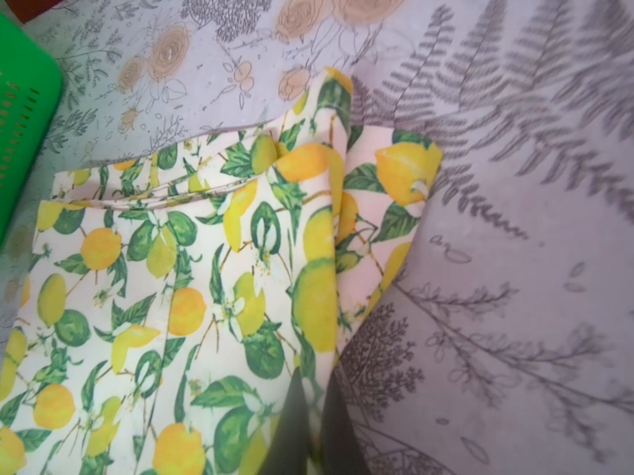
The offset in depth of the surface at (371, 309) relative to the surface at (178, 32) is -8.9cm.
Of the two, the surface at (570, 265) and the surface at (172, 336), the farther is the surface at (172, 336).
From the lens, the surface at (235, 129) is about 15.4cm away.
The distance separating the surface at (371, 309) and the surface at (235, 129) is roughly 12.0cm.
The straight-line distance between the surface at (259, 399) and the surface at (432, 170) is 10.7cm.
